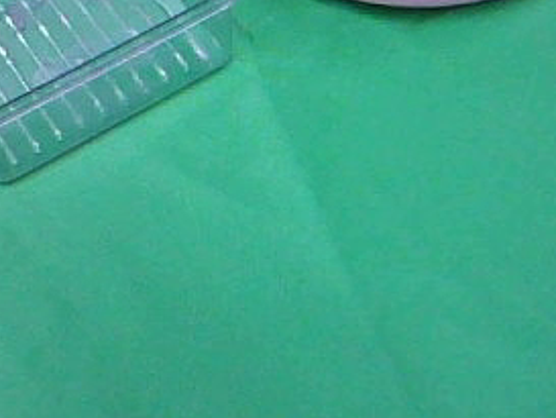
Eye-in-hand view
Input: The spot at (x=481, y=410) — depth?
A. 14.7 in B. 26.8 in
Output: A
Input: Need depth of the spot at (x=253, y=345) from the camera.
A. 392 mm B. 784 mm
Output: A
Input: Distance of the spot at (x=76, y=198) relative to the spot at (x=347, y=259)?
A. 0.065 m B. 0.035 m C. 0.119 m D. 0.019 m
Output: C
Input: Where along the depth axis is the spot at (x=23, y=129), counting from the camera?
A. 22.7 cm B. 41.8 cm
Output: B
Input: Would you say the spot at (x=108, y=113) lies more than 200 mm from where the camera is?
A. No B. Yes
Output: B
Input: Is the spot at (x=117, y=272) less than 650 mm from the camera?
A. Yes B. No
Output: A
